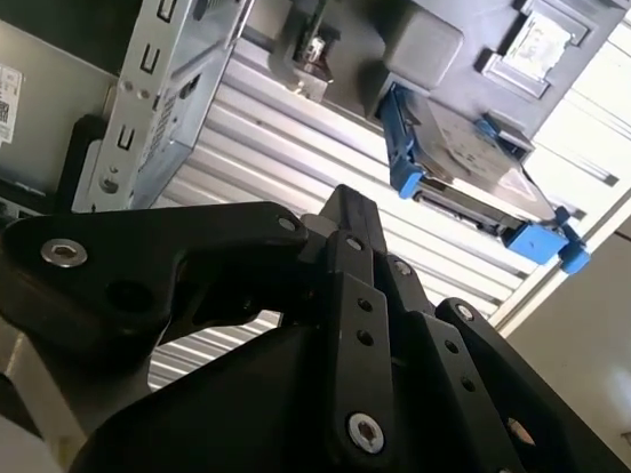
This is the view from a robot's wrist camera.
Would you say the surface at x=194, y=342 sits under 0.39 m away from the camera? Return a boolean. false
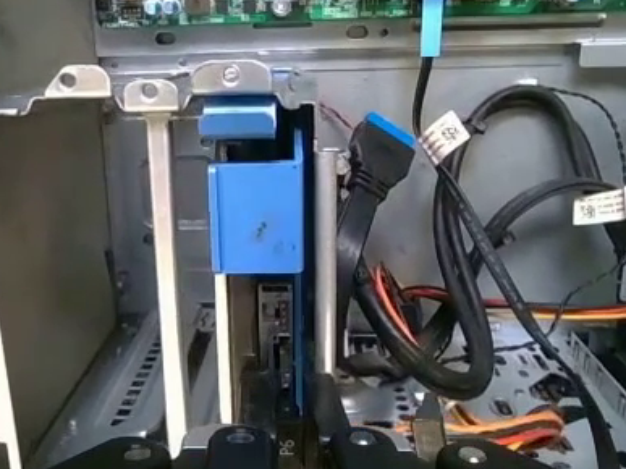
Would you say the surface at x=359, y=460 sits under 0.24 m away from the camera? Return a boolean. true
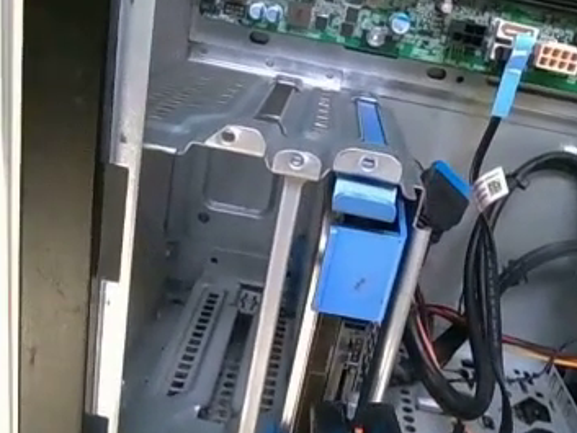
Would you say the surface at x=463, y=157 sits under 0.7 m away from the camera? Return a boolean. true
